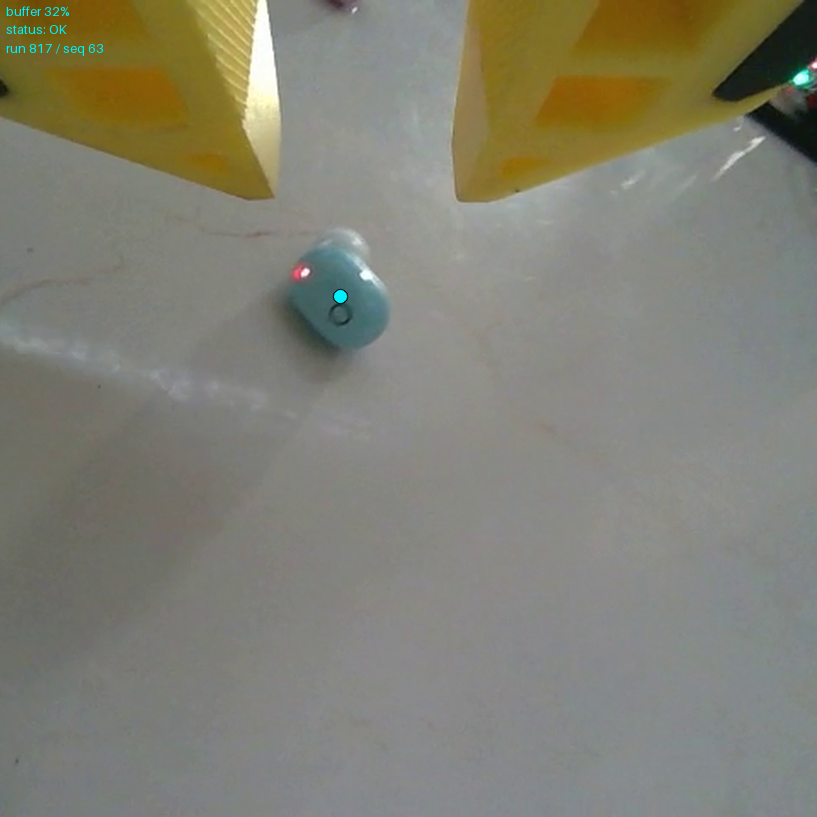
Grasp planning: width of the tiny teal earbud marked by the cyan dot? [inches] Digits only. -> 0.6
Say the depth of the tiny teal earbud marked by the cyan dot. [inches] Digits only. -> 4.9
